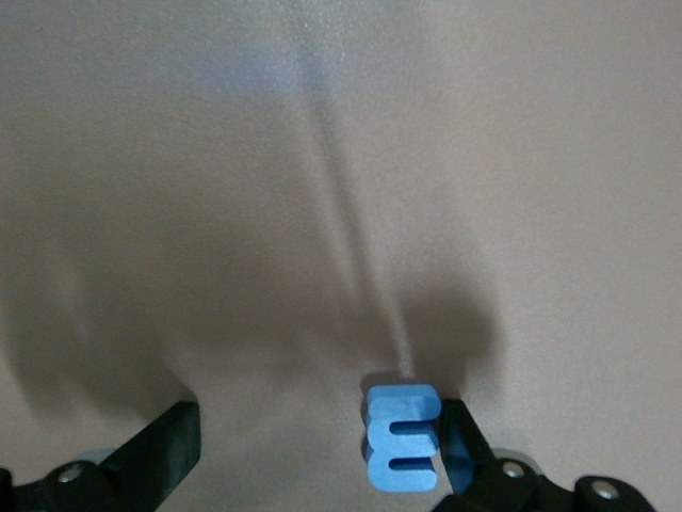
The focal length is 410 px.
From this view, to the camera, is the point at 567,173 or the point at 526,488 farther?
the point at 567,173

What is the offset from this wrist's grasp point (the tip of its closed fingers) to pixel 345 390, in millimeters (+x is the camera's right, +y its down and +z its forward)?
(11, -18, -23)

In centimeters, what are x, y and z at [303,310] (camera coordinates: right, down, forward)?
(-1.3, 1.6, 13.4)

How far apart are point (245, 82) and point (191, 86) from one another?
1.6 centimetres

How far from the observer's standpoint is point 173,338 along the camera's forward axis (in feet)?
0.441

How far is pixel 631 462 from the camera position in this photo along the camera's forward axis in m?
0.153

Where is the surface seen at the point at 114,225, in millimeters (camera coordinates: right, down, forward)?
(-71, -11, 126)

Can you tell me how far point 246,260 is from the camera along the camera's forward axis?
0.427 feet

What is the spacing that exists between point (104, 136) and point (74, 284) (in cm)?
4.7

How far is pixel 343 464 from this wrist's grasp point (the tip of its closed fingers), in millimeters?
23

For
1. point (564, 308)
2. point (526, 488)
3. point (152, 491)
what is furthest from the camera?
point (564, 308)

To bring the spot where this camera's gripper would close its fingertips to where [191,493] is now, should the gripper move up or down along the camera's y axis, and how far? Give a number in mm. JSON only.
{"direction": "down", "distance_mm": 21}

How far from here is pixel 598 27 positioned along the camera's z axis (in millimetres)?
120

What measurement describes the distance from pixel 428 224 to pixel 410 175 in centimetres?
1.6

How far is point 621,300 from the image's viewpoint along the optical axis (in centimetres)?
13.9

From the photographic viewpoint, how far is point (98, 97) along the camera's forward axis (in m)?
0.118

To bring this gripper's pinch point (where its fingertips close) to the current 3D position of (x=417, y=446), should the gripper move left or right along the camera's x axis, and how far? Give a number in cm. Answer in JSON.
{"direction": "right", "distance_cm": 3.5}

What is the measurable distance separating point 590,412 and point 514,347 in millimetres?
40

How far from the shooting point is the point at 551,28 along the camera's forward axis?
120mm

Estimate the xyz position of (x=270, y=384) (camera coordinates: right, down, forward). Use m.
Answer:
(-0.025, 0.042, 0.139)

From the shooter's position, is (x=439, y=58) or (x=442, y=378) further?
(x=442, y=378)

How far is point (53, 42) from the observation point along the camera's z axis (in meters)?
0.115

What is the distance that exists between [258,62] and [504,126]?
0.248 feet

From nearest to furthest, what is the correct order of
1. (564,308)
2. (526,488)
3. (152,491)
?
(526,488) → (152,491) → (564,308)

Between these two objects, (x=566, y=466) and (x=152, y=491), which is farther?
(x=566, y=466)

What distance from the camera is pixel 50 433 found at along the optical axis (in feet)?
0.458

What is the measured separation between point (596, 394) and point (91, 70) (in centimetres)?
19.3
